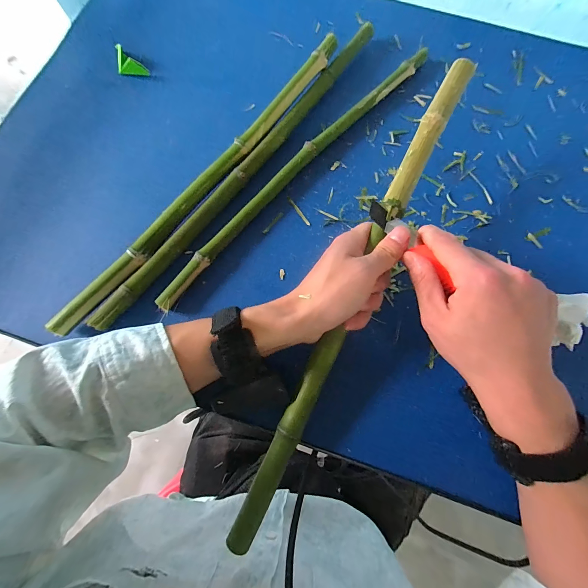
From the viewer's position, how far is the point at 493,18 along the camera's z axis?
100.8 cm

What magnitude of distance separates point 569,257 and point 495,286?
0.730ft

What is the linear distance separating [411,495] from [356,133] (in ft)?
1.933

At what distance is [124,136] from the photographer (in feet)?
1.217

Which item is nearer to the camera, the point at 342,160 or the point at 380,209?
the point at 380,209

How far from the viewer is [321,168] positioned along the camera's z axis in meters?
0.364

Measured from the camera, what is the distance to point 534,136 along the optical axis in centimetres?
37.9

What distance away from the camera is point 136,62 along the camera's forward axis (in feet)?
1.246

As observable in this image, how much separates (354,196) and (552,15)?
1.259 m

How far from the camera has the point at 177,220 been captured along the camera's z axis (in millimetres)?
323

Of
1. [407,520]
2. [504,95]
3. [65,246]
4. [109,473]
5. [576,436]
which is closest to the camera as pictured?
[576,436]

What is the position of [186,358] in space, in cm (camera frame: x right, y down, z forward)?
(-8.7, 5.2, 23.5)

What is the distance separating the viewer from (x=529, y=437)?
20.7 centimetres

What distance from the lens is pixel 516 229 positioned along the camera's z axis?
1.139 feet

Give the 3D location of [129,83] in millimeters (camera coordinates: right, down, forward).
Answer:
(-218, -280, 385)

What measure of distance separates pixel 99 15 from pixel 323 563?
2.486ft

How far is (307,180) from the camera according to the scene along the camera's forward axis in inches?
14.15

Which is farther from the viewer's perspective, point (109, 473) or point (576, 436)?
point (109, 473)

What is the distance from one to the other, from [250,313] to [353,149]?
26.6 cm

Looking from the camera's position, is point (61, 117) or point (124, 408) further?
point (61, 117)

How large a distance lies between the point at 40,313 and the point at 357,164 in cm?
41.0

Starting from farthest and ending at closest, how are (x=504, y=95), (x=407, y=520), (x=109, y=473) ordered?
(x=407, y=520) → (x=504, y=95) → (x=109, y=473)

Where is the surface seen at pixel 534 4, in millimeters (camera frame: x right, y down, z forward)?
(789, -952, 955)
